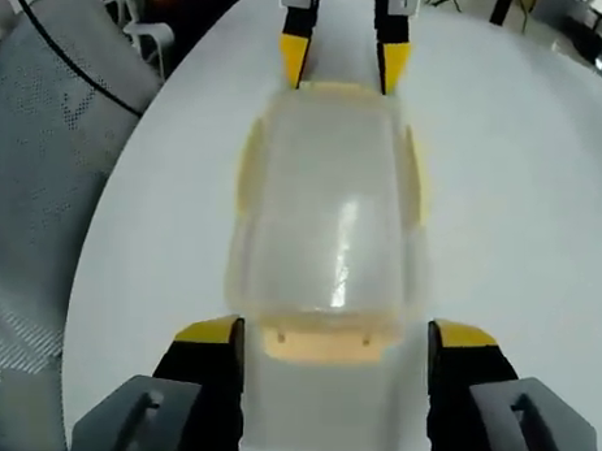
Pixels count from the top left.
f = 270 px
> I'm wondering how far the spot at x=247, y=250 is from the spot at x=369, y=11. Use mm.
They're about 365 mm apart.
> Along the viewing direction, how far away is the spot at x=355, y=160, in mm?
Roughly 181 mm from the viewpoint.
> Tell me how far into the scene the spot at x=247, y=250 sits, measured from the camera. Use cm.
Depth: 15.9 cm.
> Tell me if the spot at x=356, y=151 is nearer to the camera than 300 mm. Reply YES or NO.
YES.
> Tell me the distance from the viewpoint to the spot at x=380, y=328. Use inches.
The camera is 5.3 in from the spot at x=380, y=328.
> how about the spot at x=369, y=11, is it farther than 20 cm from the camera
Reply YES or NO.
YES.
